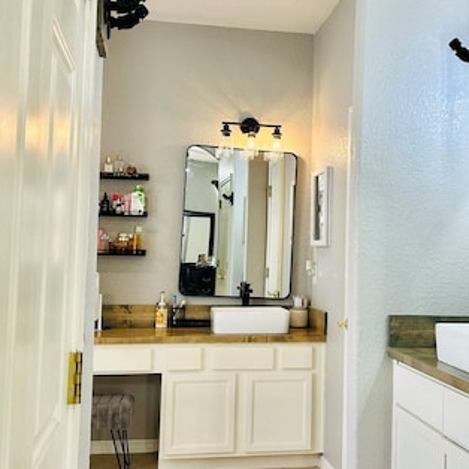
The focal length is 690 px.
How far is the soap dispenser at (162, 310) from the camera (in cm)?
445.3
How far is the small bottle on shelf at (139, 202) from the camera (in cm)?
454.3
